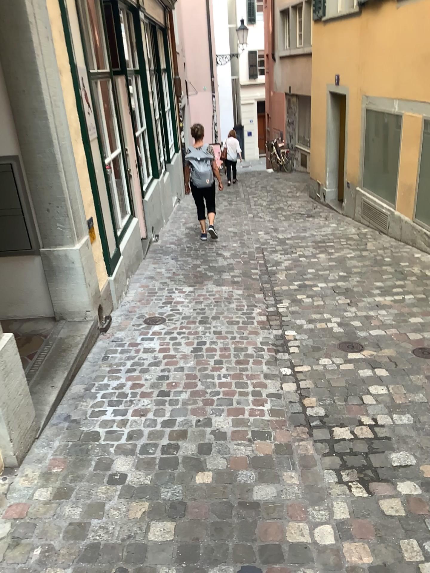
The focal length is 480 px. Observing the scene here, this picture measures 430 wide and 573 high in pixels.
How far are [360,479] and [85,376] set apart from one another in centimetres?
183

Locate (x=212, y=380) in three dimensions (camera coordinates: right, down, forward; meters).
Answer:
(-0.01, 0.65, 3.06)

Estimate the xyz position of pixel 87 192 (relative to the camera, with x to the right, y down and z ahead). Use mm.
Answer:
(-958, -664, 3594)

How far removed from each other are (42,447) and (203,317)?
1942mm

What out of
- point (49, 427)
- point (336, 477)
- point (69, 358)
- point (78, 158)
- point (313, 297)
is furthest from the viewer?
point (313, 297)

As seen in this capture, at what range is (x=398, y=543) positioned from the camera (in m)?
1.79

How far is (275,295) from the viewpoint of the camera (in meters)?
4.58

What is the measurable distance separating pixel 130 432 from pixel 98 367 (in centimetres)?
84

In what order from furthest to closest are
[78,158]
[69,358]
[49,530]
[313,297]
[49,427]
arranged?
1. [313,297]
2. [78,158]
3. [69,358]
4. [49,427]
5. [49,530]

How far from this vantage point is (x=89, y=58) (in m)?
3.58

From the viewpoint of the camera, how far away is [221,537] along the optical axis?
1.84 meters

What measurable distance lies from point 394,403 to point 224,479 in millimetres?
1122

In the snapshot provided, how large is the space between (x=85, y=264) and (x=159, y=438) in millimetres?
1504

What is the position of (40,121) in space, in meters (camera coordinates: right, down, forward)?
(-1.11, -1.02, 3.04)

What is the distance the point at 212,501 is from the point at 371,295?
2971 mm

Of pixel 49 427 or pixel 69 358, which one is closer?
pixel 49 427

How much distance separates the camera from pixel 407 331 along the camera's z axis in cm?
365

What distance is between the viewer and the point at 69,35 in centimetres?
336

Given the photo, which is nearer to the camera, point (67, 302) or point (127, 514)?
point (127, 514)

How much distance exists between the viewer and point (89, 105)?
11.7ft

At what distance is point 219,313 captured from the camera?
4184 mm

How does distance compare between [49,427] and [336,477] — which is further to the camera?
[49,427]

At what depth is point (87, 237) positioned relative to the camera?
352 cm
